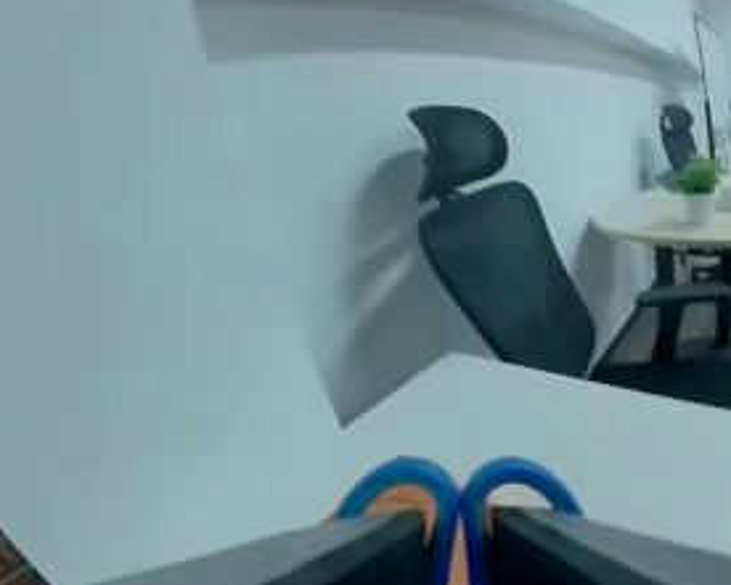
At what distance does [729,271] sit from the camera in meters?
1.150

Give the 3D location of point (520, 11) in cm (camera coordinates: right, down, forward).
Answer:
(44.4, -90.7, 106.6)

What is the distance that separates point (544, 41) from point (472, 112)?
0.696 m

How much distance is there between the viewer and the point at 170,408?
44.6 cm

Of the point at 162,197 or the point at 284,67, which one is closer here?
the point at 162,197

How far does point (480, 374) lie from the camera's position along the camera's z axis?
0.584 metres

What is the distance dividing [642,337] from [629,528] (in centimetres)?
176.9

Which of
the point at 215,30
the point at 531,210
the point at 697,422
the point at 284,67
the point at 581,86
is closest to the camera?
the point at 697,422

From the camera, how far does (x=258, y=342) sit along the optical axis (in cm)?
50.5

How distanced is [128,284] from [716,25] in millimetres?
5206

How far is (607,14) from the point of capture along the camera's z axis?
1.199 meters

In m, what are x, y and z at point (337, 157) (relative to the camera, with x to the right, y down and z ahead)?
(-0.059, -0.263, 0.776)

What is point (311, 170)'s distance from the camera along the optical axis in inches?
29.39

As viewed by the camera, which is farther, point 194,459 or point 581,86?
point 581,86

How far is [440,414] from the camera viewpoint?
1.733ft

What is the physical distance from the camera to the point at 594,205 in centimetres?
149.5

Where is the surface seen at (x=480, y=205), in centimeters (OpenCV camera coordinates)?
(24.6, -19.5, 84.0)

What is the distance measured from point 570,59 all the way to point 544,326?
1195mm

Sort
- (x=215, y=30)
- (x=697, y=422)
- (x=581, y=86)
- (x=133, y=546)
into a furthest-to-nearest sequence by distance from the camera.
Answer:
(x=581, y=86), (x=215, y=30), (x=133, y=546), (x=697, y=422)

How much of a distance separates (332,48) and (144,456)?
752 mm

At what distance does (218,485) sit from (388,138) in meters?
0.717

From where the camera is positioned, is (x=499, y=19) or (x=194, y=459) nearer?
(x=194, y=459)

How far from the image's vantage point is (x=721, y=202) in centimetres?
96.4
